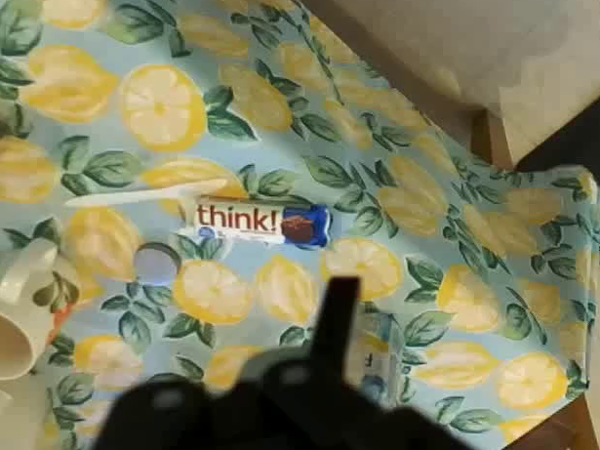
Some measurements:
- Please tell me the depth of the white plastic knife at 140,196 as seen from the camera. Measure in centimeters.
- It's roughly 68.7 cm from the lens.
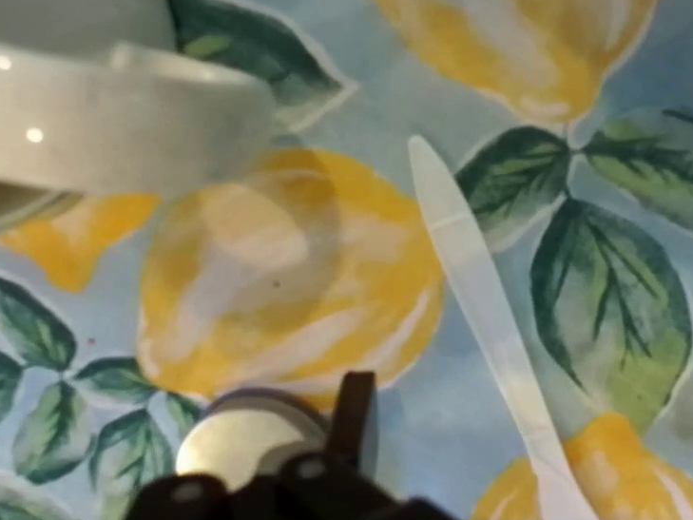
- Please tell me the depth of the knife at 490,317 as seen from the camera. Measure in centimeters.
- It's roughly 16.5 cm from the lens.
